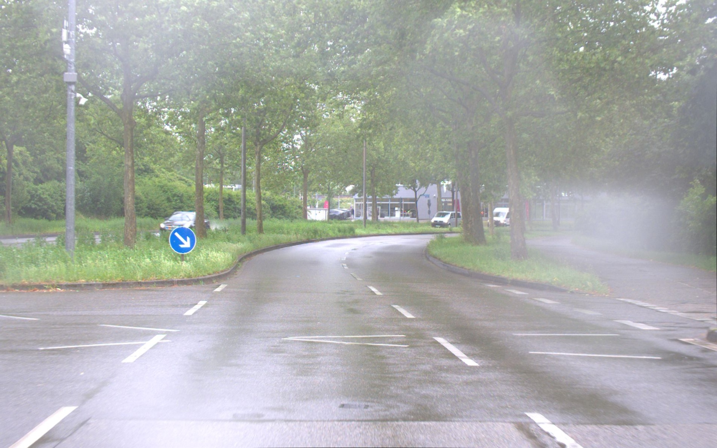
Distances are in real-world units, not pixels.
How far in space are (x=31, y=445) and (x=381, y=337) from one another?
7.81 metres

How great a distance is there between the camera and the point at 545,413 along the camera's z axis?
9866 mm

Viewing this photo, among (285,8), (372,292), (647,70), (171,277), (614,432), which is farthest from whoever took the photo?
(285,8)

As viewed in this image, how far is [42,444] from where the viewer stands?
815cm

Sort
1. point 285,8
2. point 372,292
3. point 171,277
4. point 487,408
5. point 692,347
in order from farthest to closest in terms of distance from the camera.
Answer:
point 285,8, point 171,277, point 372,292, point 692,347, point 487,408

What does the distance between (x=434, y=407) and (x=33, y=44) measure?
87.8ft

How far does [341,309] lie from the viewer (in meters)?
20.0

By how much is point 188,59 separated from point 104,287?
34.6 ft

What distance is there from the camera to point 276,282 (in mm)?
27914

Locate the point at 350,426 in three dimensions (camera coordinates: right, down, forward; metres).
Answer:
(-0.04, 1.45, 9.03)

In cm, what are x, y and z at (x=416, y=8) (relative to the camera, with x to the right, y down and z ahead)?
(188, -654, 3987)

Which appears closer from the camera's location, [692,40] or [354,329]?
[354,329]

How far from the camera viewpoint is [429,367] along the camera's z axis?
495 inches

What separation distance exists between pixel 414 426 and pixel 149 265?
1805 centimetres

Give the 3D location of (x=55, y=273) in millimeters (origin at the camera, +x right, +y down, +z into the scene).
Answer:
(-5948, 1069, 25271)

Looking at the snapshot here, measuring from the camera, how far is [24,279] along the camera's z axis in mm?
24896

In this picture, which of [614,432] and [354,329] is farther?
[354,329]

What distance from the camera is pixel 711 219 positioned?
50309mm

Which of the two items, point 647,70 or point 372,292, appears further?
point 647,70

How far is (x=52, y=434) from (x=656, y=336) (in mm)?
9785

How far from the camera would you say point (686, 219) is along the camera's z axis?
5596cm

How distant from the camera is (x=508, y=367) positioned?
1263 cm

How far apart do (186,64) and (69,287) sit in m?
13.1
